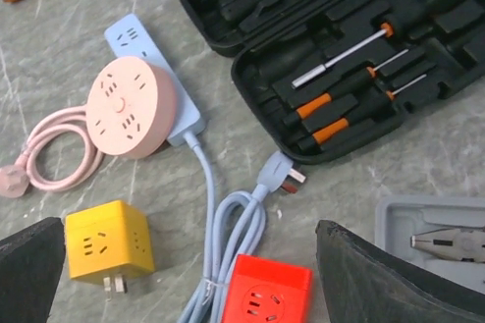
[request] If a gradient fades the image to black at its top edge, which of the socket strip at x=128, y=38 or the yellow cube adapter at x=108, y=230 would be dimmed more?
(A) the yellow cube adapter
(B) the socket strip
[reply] (B)
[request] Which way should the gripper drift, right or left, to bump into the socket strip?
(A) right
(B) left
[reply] (B)
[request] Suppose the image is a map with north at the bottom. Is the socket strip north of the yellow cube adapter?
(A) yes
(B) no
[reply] (B)
